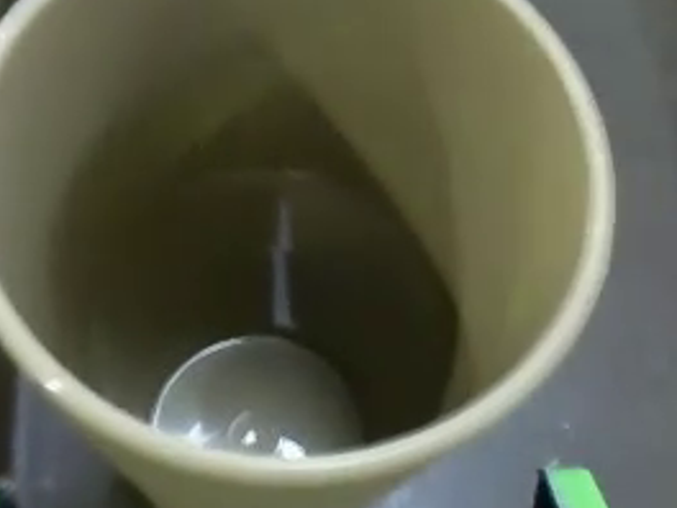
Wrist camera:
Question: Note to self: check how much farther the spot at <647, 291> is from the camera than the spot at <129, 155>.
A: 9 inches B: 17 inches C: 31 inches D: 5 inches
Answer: D: 5 inches

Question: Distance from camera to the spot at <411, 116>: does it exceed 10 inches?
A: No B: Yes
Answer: A: No

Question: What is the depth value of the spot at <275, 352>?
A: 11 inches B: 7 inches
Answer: A: 11 inches

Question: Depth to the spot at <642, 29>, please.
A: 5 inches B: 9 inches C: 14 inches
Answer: C: 14 inches

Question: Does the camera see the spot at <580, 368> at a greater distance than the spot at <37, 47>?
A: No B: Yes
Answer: B: Yes

